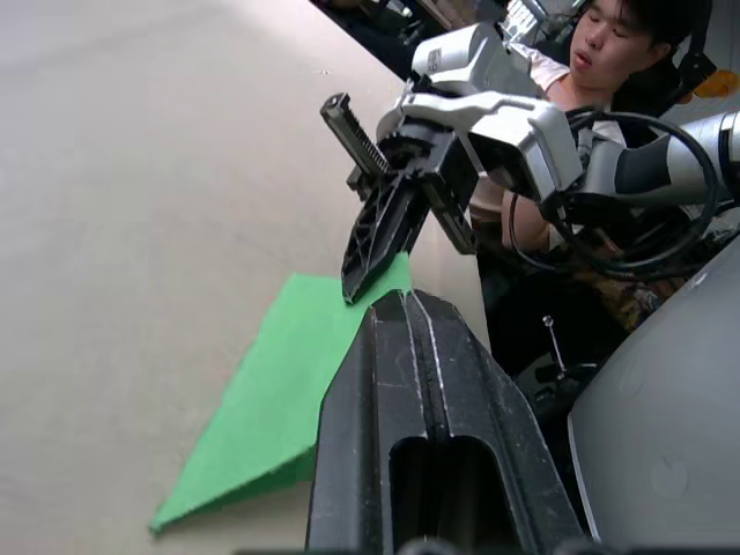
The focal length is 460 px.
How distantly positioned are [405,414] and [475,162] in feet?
0.701

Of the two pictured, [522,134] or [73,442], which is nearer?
[73,442]

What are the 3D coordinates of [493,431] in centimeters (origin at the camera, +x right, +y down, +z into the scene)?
(1.6, 2.1, 6.0)

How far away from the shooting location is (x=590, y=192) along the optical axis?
0.324 m

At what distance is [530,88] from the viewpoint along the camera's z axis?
0.303 m

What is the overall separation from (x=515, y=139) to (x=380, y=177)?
0.239ft

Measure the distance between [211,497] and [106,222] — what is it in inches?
5.18

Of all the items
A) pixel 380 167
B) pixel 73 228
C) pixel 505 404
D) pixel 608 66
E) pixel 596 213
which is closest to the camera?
pixel 505 404

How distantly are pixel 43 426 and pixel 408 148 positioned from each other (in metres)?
0.203

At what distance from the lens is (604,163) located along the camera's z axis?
332mm

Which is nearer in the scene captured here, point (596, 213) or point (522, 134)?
point (522, 134)

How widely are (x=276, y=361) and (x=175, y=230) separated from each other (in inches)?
3.37

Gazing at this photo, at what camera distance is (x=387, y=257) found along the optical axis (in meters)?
0.234

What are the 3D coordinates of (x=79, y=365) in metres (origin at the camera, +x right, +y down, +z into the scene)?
(-0.103, 0.032, 0.160)

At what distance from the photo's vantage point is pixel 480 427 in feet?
0.197

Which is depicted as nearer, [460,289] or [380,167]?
[380,167]

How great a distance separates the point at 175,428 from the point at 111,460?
0.024 metres

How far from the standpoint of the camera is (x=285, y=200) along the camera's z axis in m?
0.305

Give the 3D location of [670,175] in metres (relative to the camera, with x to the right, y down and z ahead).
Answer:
(0.199, -0.067, 0.300)

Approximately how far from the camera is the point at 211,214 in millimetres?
254

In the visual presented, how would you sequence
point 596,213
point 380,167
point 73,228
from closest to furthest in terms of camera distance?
point 73,228
point 380,167
point 596,213

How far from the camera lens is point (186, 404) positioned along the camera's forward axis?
175 mm

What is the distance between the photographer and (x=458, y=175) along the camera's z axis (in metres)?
0.242
